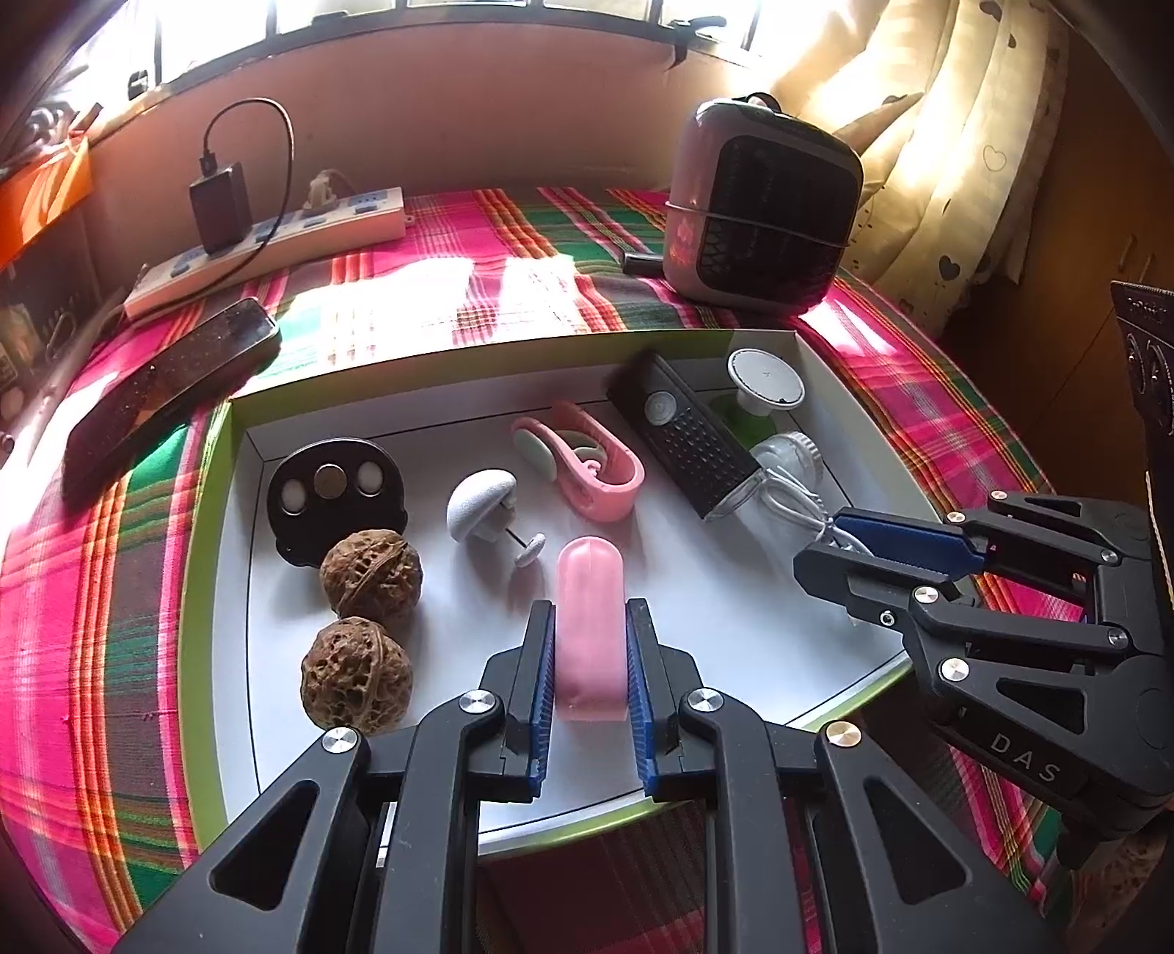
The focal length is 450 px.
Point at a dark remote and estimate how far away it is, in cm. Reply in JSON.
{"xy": [715, 472], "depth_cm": 14.6}
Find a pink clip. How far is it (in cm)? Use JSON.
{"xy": [601, 488], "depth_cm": 13.9}
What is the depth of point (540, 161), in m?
0.395
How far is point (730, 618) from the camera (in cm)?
13.9
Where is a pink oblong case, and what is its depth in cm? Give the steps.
Position in the image: (588, 574)
Edges: (555, 629), (625, 629)
Size in pixels = 625 - 555 = 70 px
True size ~ 1.7 cm
Depth = focal length * true size / size in pixels = 450 * 1.7 / 70 = 10.9 cm
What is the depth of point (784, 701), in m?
0.123
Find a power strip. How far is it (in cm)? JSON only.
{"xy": [373, 216], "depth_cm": 25.5}
